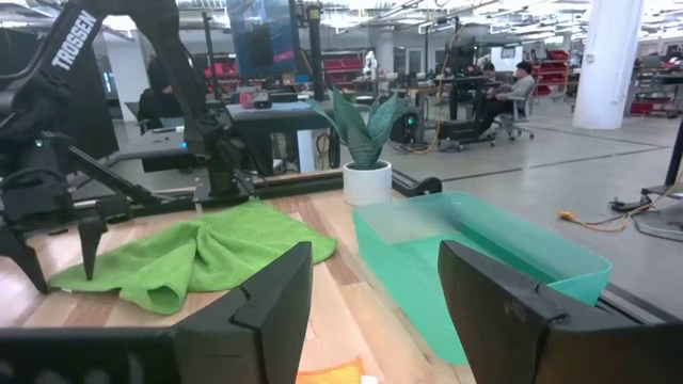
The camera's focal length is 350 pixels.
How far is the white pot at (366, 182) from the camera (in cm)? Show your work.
Real size: about 9.6 cm
Opposite edges: (343, 184), (391, 181)
Apparent size = sqrt((391 - 343)^2 + (184 - 181)^2) = 48 px
Distance from the camera = focal length * real size / apparent size = 350 * 9.6 / 48 = 70.0 cm
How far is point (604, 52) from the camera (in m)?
4.89
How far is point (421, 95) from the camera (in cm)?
499.7
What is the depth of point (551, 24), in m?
5.04
